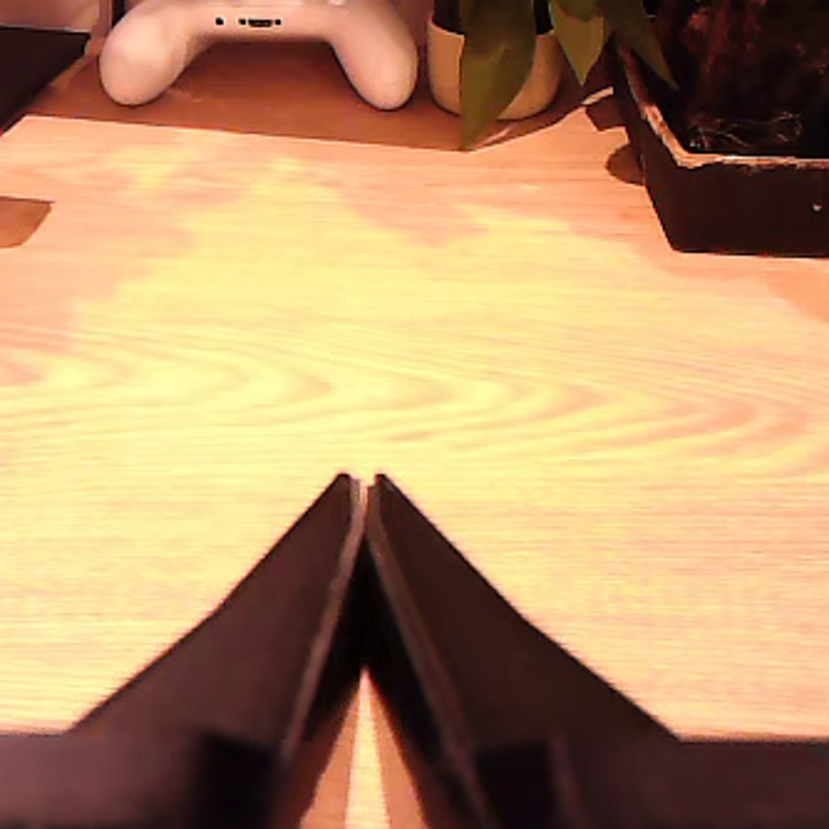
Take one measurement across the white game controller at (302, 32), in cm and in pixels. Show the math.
Actual size ≈ 15.1 cm
Endpoints: (110, 31), (408, 34)
Size in the image = sqrt((408 - 110)^2 + (34 - 31)^2) = 298 px
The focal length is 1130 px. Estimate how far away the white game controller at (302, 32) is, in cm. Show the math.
Depth = focal length * actual size / size in the image = 1130 * 15.1 / 298 = 57.3 cm
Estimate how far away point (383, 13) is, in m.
0.568
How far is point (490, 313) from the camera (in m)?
0.413
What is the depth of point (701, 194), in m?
0.432
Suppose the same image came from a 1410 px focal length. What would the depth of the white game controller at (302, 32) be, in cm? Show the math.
Depth = focal length * actual size / size in the image = 1410 * 15.1 / 298 = 71.4 cm
